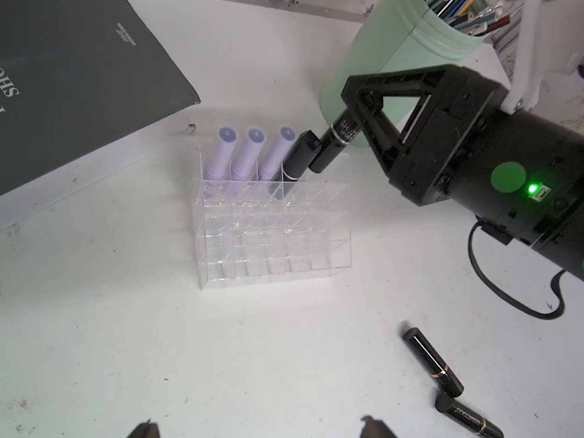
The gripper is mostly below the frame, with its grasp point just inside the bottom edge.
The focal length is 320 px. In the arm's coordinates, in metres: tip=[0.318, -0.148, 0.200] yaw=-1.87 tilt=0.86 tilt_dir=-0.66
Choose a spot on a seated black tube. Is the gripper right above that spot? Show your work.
Seated black tube: pixel (298, 158)
Where the gripper would land: (177, 394)
Gap right in the picture ≈ 0.074 m
Gap up in the picture ≈ 0.175 m
Picture right, in the arm's axes = (cos(yaw), sin(yaw)) = (cos(-1.87), sin(-1.87)) = (-0.295, -0.956)
Picture up, in the arm's axes = (-sin(yaw), cos(yaw)) = (0.956, -0.295)
Move = gap right * picture right + gap up * picture up = 0.074 * (-0.295, -0.956) + 0.175 * (0.956, -0.295) = (0.145, -0.122) m
Target = tip + move = (0.318, -0.148) + (0.145, -0.122) = (0.463, -0.270) m
Length of the move = sqrt(0.145^2 + (-0.122)^2) = 0.189 m
Lined up (within 0.02 m)? 0.189 >= 0.02, so no
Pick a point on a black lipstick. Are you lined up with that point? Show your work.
Black lipstick: pixel (338, 136)
Where the gripper would land: (177, 394)
Gap right in the picture ≈ 0.098 m
Gap up in the picture ≈ 0.186 m
Picture right, in the arm's axes = (cos(yaw), sin(yaw)) = (cos(-1.87), sin(-1.87)) = (-0.295, -0.956)
Picture up, in the arm's axes = (-sin(yaw), cos(yaw)) = (0.956, -0.295)
Move = gap right * picture right + gap up * picture up = 0.098 * (-0.295, -0.956) + 0.186 * (0.956, -0.295) = (0.149, -0.149) m
Target = tip + move = (0.318, -0.148) + (0.149, -0.149) = (0.467, -0.297) m
Length of the move = sqrt(0.149^2 + (-0.149)^2) = 0.211 m
Lined up (within 0.02 m)? 0.211 >= 0.02, so no
